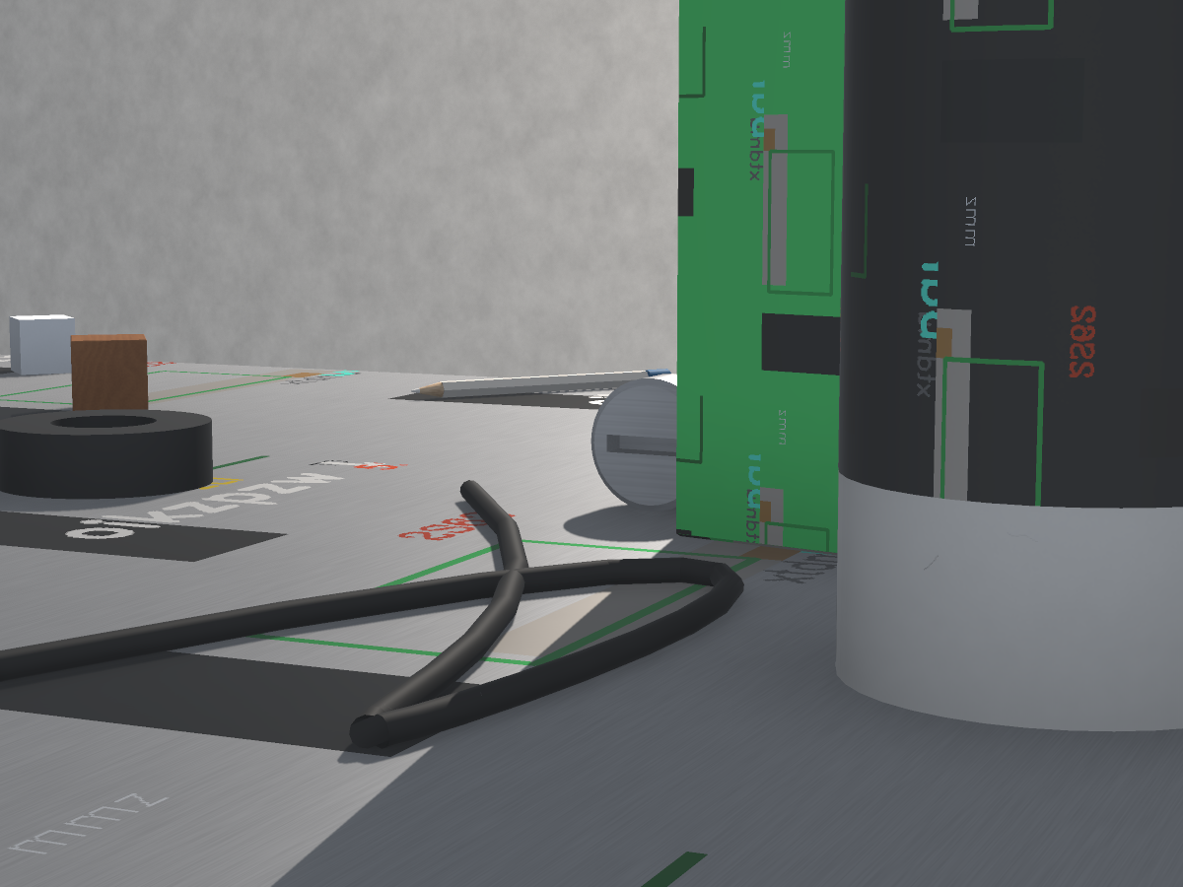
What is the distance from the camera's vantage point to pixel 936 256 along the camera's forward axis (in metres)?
0.406

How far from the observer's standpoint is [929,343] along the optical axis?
16.08 inches

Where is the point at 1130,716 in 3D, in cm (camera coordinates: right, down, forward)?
(9.5, 4.8, 40.4)

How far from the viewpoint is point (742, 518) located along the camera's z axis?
59.3 cm

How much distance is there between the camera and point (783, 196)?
1.889ft

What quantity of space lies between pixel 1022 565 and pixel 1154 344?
4.5cm

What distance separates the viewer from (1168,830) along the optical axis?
0.345 m

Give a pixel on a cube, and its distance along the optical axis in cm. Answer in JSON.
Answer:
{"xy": [109, 372], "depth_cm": 88.0}

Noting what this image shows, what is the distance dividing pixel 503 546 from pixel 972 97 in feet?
0.678

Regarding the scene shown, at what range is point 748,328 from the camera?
23.07 inches

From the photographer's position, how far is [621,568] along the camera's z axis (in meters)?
0.536

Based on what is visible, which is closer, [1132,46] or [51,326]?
[1132,46]

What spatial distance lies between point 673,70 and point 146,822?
3338 millimetres

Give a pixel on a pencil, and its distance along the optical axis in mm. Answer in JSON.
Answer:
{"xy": [534, 383], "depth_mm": 955}

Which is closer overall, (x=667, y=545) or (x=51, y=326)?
(x=667, y=545)

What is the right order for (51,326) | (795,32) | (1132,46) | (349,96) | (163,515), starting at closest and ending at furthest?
(1132,46) < (795,32) < (163,515) < (51,326) < (349,96)

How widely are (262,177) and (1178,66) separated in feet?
12.659

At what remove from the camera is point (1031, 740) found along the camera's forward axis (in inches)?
15.66

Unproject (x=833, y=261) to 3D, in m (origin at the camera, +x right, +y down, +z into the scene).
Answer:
(0.060, -0.045, 0.569)
